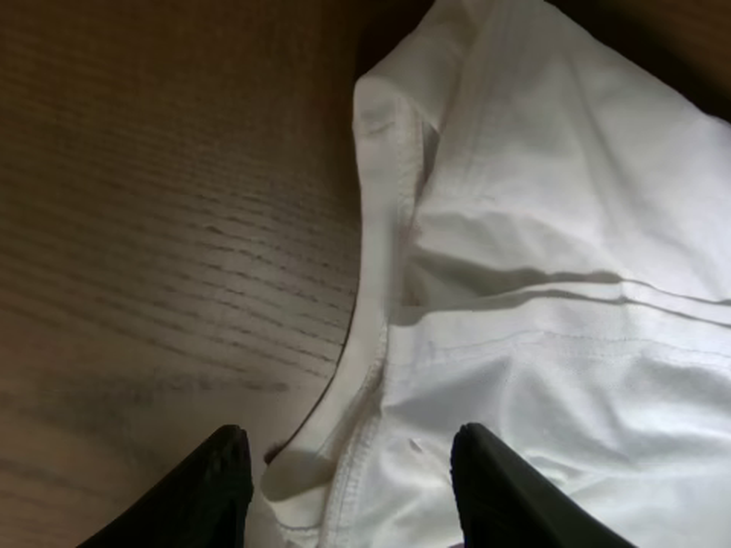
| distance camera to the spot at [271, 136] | 17 cm |
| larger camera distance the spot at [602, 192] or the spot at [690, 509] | the spot at [690, 509] |
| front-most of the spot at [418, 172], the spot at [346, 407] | the spot at [418, 172] |
